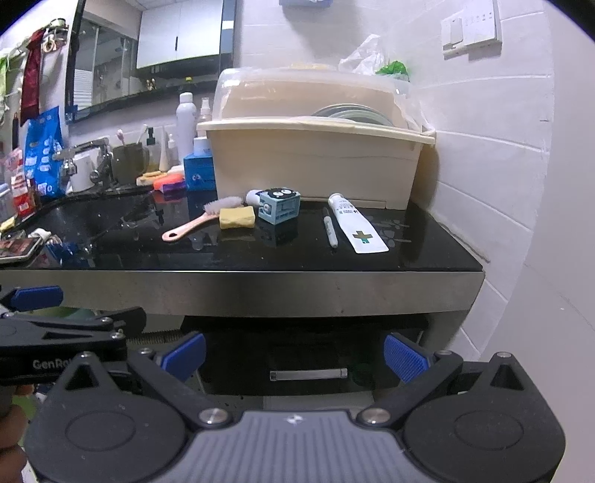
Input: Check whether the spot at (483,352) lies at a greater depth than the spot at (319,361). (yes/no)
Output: No.
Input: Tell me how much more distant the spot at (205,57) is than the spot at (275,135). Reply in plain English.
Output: Roughly 138 mm farther from the camera.
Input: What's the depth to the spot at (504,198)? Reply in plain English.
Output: Maybe 289 mm.
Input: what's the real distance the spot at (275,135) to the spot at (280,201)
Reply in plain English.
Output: Around 121 mm.
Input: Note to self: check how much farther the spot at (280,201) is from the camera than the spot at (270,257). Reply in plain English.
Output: Approximately 63 mm.
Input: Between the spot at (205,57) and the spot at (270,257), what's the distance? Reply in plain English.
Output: About 634 mm, straight-line.
